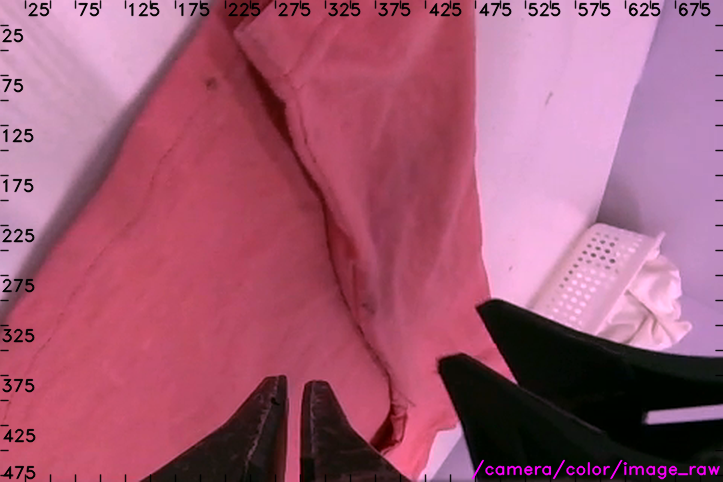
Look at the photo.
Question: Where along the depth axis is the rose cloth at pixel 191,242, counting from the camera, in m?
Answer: 0.196 meters

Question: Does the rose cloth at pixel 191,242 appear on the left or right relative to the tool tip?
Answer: left

